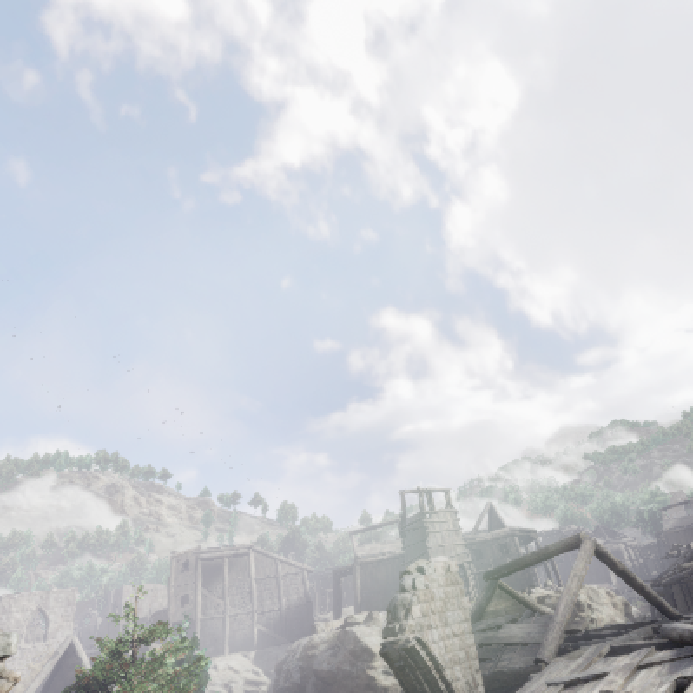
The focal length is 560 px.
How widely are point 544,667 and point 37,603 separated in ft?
180

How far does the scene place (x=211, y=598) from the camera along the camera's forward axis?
53811mm

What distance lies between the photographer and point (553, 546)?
19.1 m

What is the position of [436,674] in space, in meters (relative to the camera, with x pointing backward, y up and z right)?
(-12.93, -7.59, 2.23)

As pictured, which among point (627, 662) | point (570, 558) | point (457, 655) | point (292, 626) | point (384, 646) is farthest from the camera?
point (570, 558)

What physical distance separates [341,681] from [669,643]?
769 inches

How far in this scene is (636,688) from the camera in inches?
414

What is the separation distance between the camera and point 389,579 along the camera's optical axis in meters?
49.1

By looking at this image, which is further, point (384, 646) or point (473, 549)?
point (473, 549)

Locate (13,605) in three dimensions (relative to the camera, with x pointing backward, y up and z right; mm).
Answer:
(-55018, -23004, -28667)

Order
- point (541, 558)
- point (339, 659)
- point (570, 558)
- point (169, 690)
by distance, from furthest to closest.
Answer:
point (570, 558) → point (339, 659) → point (541, 558) → point (169, 690)

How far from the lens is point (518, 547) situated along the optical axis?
1928 inches

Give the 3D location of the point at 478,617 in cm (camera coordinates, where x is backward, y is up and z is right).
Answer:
(-1971, -970, 491)

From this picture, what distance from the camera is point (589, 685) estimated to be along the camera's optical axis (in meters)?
11.5

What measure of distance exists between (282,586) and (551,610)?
28958 mm

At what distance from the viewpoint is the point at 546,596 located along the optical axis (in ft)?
119

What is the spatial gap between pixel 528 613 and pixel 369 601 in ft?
111

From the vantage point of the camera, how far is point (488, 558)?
161ft

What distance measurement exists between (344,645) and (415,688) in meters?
19.1

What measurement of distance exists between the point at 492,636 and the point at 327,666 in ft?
51.4

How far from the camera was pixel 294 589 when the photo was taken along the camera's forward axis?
55.3 metres

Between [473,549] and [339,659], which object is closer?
[339,659]

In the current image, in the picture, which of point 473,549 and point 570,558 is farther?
point 570,558
